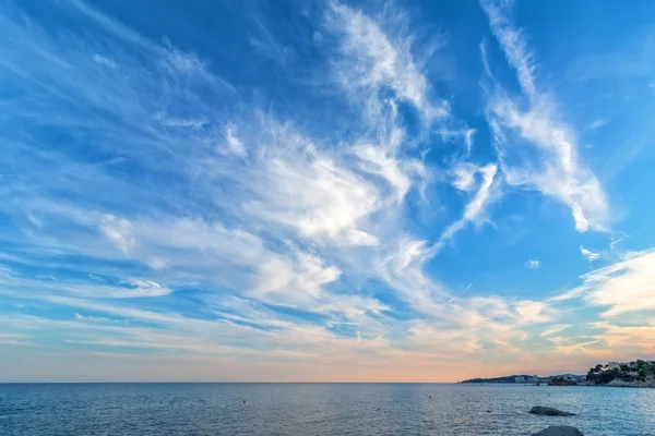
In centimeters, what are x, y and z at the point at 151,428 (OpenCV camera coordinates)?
(-3951, 4734, 7700)

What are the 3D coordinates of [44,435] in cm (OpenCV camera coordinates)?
(-5679, 4366, 6888)

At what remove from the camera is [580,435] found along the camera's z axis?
57719 mm

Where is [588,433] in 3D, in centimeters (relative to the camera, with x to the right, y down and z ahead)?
(5279, 4353, 6938)

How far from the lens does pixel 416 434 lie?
7038cm

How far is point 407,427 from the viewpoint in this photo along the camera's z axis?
259 feet

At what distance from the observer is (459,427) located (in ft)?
260

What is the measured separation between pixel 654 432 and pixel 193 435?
306ft

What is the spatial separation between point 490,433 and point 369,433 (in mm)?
25275

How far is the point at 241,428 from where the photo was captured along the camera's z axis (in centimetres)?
7662

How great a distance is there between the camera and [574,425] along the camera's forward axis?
7881cm

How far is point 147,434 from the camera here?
6994 centimetres

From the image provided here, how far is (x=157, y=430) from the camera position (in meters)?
75.7

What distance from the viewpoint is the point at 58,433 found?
233 ft
